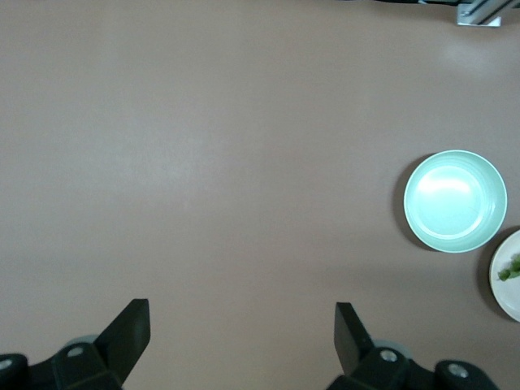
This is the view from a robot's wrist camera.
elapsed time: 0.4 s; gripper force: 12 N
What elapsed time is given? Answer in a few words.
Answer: 0.4 s
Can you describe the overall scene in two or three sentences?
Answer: A plain, beige-grey surface is seen from above, and most of it is empty. On the right are a round, pale mint-green dish and, partly cut off by the edge, a white dish with something green on it. Two dark gripper fingers reach in from the bottom, and a metallic piece shows at the top right.
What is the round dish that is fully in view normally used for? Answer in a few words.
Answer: Serving or holding food
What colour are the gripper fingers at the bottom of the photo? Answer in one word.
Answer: Black
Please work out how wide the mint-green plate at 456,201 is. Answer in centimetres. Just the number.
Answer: 20.0
